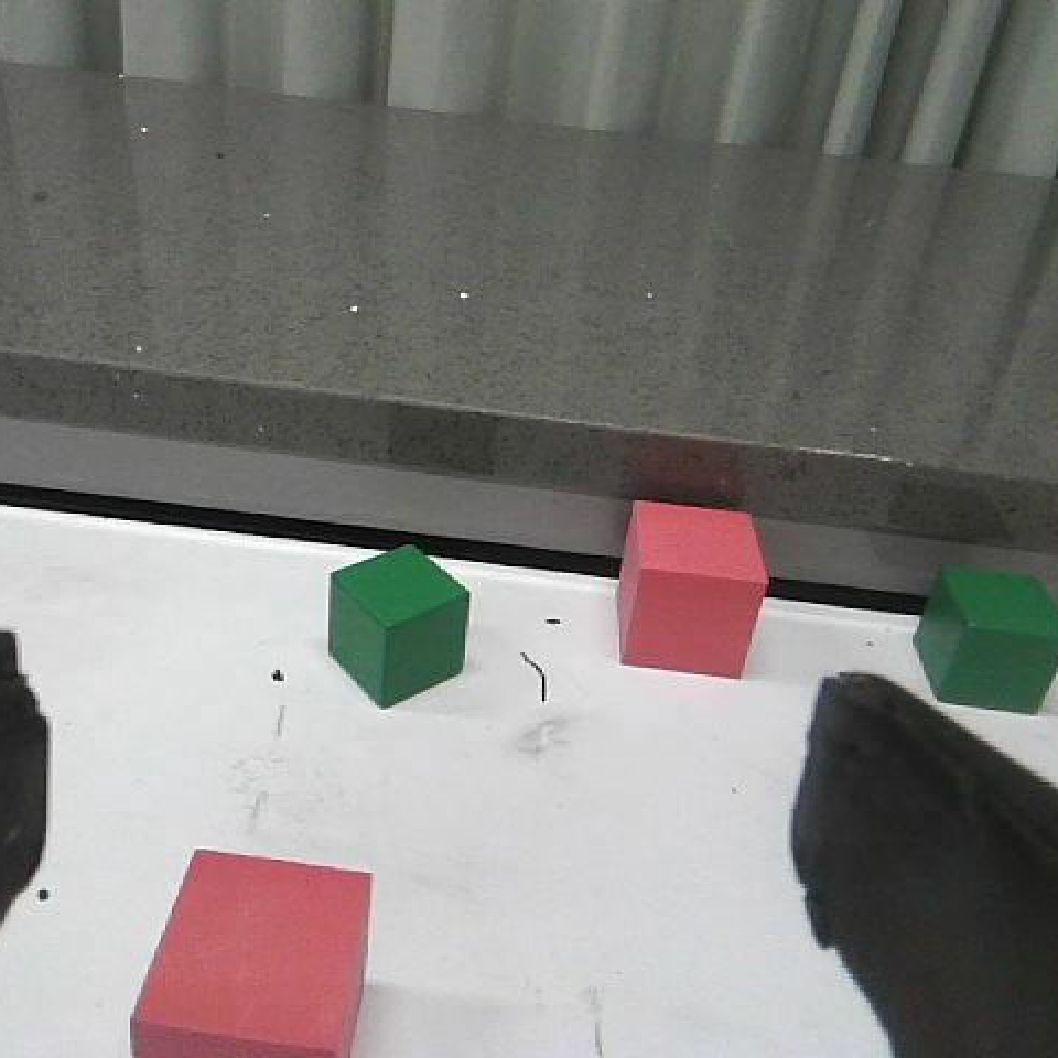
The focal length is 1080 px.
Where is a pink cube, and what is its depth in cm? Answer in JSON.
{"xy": [695, 578], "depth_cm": 50.8}
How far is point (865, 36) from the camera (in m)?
1.049
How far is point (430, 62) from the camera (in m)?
1.094
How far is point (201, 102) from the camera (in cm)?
105.3
